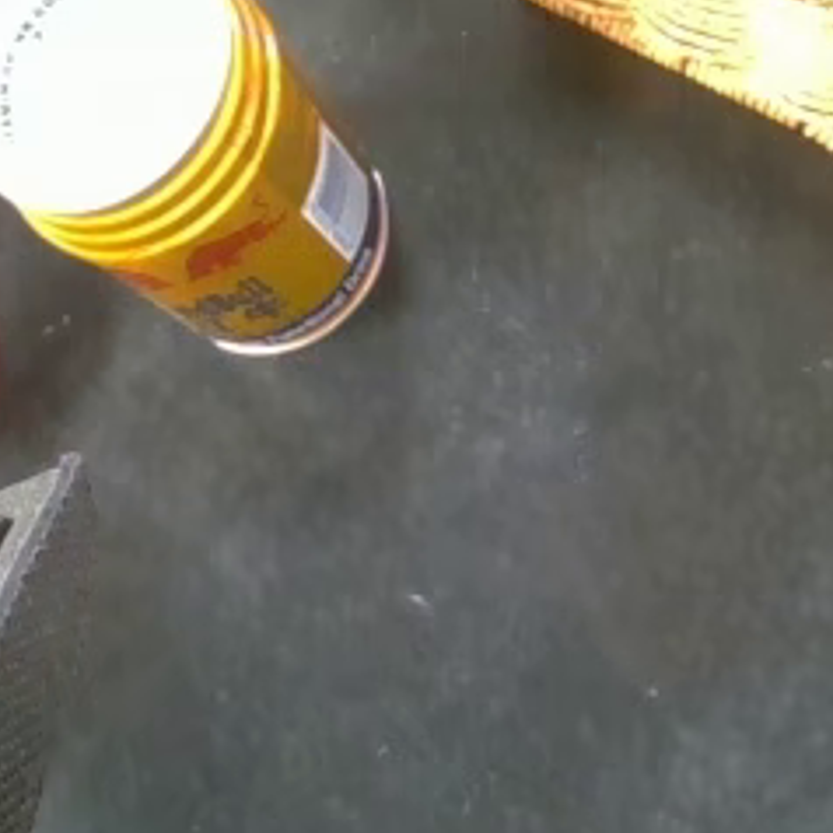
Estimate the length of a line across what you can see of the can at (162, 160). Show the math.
Real size ~ 5.8 cm
Endpoints: (82, 257), (270, 31)
Apparent size = sqrt((270 - 82)**2 + (257 - 31)**2) = 294 px
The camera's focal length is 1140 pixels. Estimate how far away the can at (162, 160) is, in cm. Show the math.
Distance from the camera = focal length * real size / apparent size = 1140 * 5.8 / 294 = 22.5 cm
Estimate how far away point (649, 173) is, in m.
0.274
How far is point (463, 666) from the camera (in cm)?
27.6
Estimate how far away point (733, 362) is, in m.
0.264
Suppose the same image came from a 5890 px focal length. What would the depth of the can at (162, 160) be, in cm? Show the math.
Distance from the camera = focal length * real size / apparent size = 5890 * 5.8 / 294 = 116.2 cm
